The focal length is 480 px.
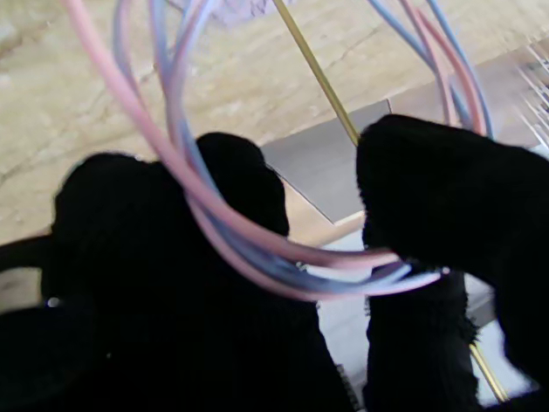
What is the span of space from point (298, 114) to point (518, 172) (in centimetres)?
44.5

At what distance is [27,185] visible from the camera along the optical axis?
37.3 centimetres

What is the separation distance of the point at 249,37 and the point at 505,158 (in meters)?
0.280

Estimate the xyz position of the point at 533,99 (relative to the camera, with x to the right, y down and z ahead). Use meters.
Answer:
(0.420, -0.172, 0.751)

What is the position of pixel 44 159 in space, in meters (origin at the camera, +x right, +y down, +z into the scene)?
(-0.166, -0.034, 0.347)

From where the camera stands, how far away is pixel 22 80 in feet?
0.855

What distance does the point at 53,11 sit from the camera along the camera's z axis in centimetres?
22.5

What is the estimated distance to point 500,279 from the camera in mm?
63

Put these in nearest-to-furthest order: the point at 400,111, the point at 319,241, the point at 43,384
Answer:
1. the point at 43,384
2. the point at 319,241
3. the point at 400,111

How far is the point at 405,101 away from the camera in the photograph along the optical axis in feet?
2.053

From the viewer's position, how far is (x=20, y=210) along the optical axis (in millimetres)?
410

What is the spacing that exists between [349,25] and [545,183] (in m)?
0.340

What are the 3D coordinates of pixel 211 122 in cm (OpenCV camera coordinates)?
(-5.5, -7.4, 41.9)

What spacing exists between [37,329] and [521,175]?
0.230 feet

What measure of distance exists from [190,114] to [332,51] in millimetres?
131

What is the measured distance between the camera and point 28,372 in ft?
0.213

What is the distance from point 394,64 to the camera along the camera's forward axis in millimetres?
494

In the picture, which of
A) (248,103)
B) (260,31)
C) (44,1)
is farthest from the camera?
(248,103)

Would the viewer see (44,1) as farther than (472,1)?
No

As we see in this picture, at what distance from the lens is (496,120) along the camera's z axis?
689mm

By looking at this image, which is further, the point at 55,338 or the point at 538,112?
the point at 538,112

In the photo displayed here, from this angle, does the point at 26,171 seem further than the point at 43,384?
Yes
